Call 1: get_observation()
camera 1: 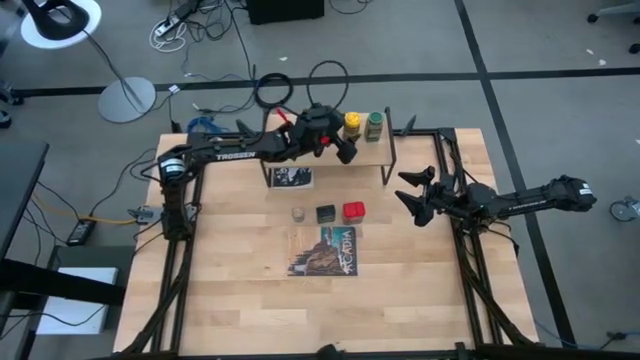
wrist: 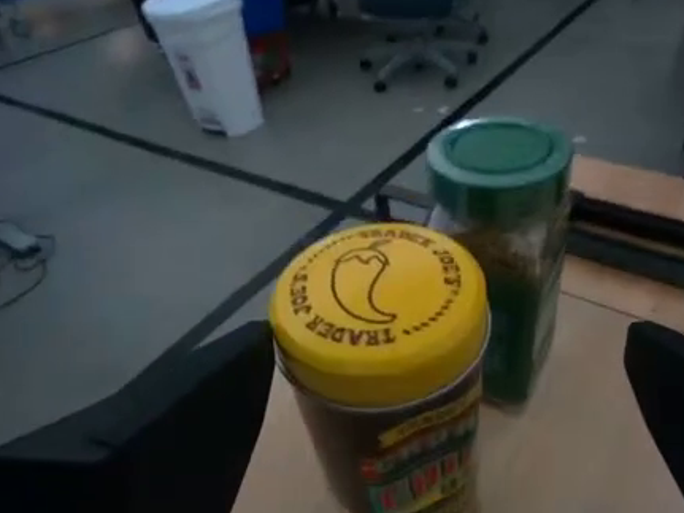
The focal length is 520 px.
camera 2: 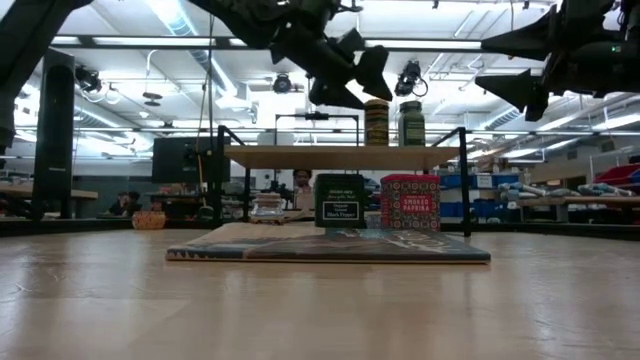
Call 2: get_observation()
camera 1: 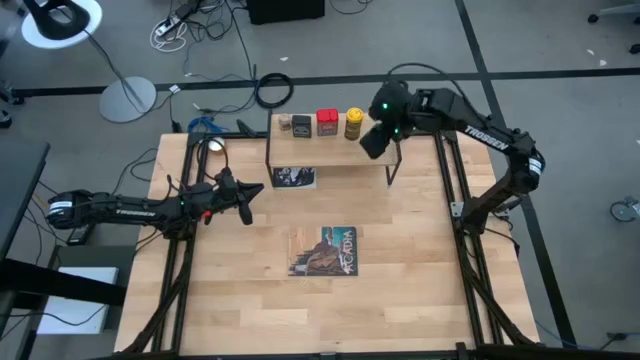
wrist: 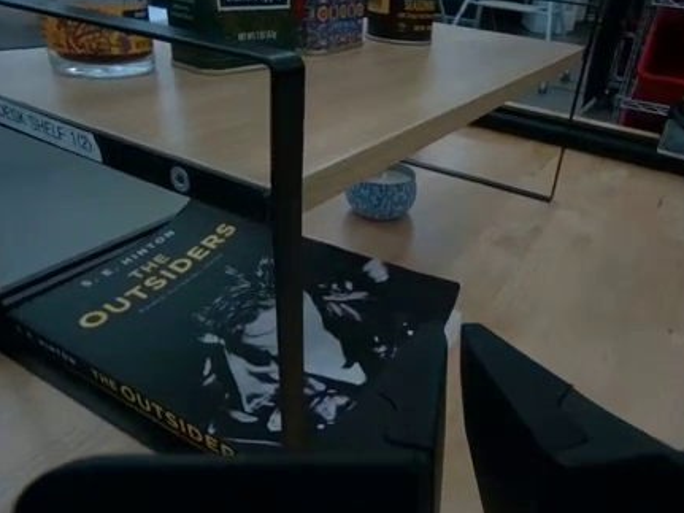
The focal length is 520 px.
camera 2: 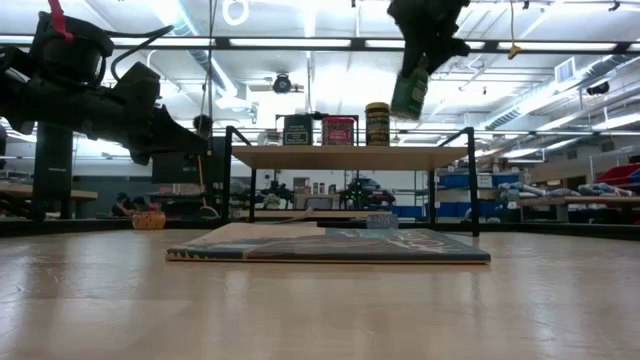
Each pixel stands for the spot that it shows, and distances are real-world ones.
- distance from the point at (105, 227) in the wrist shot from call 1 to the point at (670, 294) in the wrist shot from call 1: 213 centimeters
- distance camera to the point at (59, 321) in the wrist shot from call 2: 29 centimeters
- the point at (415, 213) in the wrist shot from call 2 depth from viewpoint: 46 centimeters
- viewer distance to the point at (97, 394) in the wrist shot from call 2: 26 centimeters
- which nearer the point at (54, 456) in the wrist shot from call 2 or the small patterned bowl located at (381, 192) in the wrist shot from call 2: the point at (54, 456) in the wrist shot from call 2
